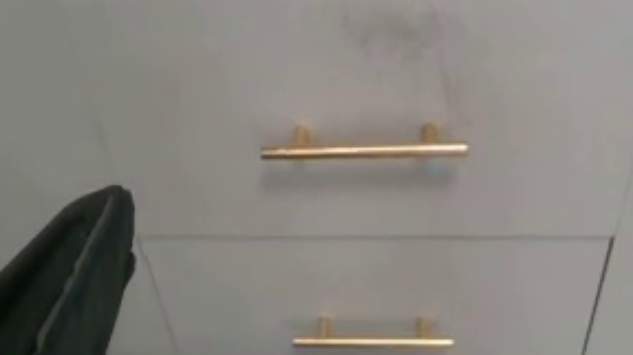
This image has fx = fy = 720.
- Is the surface at (181, 289) nearer the camera than the surface at (140, 82), or is it the reverse?
- the surface at (140, 82)
- Please determine how far apart the drawers seen at (358, 67) and the surface at (181, 289) are. Answer in centimetres.
- 28.5 cm
- Please report the distance between the lens and the drawers seen at (358, 67). Answer in centimetres.
- 53.1 cm
